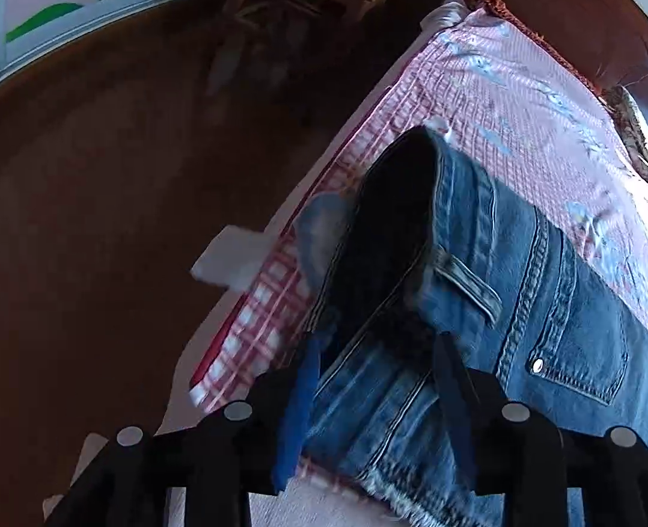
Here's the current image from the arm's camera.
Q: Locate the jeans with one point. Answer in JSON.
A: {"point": [543, 307]}
